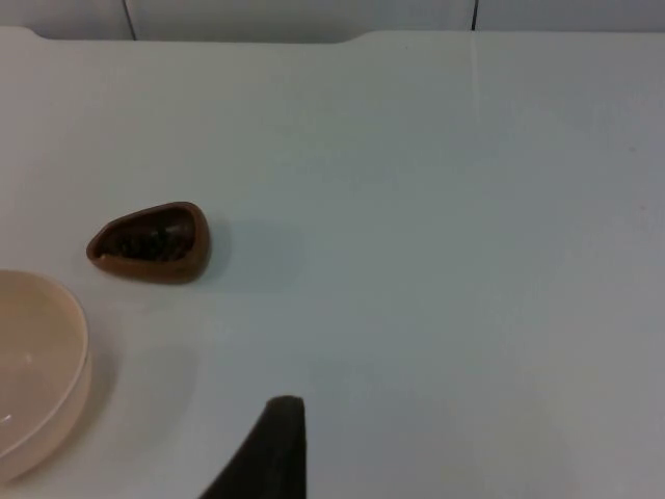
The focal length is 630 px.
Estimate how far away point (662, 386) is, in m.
0.424
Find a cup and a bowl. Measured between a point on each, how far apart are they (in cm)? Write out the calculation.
Cup: at (151, 242), depth: about 50.5 cm
Bowl: at (31, 364), depth: about 45.3 cm
Offset in the image plane: about 11.2 cm
Depth offset = 50.5 - 45.3 = 5.2 cm
Total distance = sqrt(offset in the image plane^2 + depth offset^2) = sqrt(11.2^2 + 5.2^2) = 12.3 cm
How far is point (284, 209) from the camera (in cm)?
54.7
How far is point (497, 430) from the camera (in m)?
0.407
